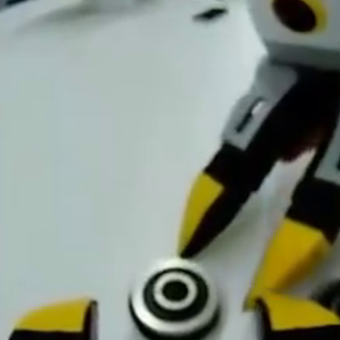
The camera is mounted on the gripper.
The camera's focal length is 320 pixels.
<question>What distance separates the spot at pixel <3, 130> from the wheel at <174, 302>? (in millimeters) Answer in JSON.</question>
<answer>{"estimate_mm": 258}</answer>
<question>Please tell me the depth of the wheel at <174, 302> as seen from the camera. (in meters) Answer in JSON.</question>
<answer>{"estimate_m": 0.140}</answer>
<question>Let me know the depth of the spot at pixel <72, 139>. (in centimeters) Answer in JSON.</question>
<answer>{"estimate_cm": 28.2}</answer>
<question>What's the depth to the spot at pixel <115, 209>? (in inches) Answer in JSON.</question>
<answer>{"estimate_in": 8.4}</answer>
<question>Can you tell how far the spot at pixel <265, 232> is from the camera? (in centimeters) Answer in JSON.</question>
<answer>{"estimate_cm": 19.2}</answer>
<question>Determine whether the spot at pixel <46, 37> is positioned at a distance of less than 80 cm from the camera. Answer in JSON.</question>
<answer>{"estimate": true}</answer>
